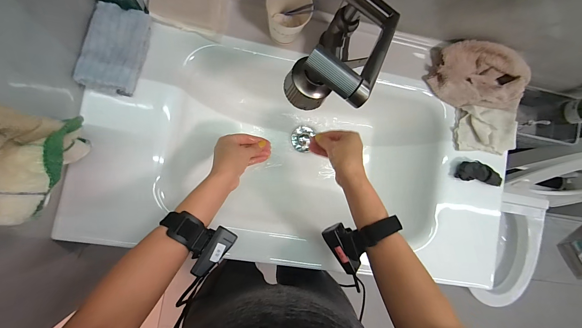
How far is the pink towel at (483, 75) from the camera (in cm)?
51.0
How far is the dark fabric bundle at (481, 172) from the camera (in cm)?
51.7
